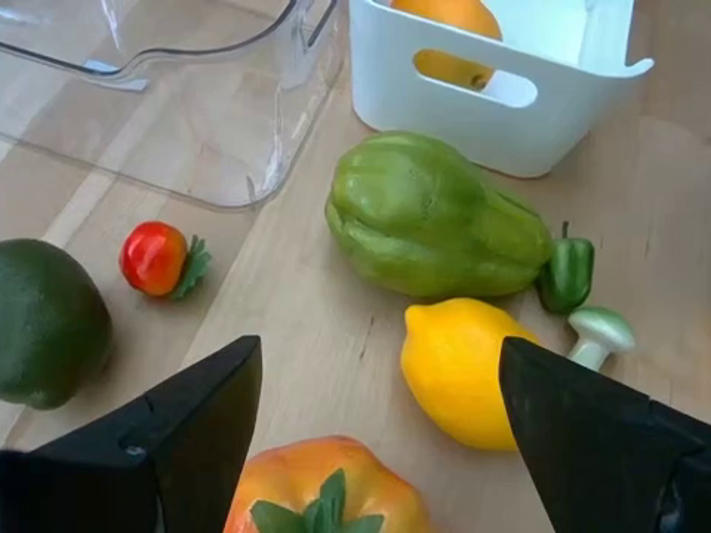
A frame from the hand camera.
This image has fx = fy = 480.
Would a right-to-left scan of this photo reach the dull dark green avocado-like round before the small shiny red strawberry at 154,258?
no
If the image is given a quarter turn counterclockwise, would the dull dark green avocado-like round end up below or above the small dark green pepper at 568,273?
below
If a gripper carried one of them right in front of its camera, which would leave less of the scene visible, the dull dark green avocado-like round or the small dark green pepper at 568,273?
the dull dark green avocado-like round
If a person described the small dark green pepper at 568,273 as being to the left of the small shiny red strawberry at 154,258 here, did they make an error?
yes
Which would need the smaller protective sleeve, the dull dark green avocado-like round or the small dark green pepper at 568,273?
the small dark green pepper
